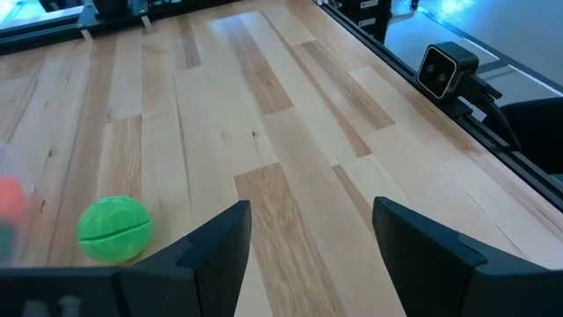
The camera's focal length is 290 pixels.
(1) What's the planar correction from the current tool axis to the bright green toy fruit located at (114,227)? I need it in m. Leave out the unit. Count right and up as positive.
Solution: (-0.133, -0.059)
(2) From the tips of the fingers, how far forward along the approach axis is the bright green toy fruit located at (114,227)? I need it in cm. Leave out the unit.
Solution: 7.9
